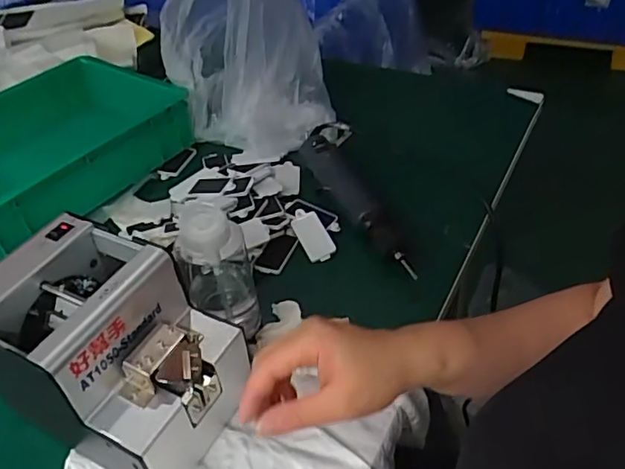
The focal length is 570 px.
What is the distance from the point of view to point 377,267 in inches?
26.35

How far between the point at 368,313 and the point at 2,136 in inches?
22.08

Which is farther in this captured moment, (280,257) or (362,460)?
(280,257)

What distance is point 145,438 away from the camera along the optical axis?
1.313 ft

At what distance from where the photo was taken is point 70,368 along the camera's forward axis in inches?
14.95

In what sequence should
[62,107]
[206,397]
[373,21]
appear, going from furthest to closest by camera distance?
1. [373,21]
2. [62,107]
3. [206,397]

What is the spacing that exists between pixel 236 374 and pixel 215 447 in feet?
0.196

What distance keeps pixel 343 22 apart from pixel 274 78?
480mm

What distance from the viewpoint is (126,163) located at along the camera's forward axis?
28.02 inches

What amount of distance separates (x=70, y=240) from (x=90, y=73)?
1.521 feet

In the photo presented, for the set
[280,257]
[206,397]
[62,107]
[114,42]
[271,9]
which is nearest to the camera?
[206,397]

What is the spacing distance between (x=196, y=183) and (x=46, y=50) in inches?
18.74

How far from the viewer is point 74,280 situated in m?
0.474

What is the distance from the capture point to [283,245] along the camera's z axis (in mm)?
635

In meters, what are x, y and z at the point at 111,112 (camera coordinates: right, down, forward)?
(-0.291, -0.176, 0.819)

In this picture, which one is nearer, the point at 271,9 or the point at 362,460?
the point at 362,460

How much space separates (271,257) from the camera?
620 millimetres

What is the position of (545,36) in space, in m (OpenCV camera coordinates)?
(0.955, -0.809, 2.318)

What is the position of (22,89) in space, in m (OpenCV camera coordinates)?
(-0.409, -0.204, 0.799)

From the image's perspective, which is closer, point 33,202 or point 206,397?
point 206,397

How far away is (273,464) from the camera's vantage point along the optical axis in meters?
0.450

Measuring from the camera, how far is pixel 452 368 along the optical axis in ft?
1.352

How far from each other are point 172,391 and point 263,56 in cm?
46.8
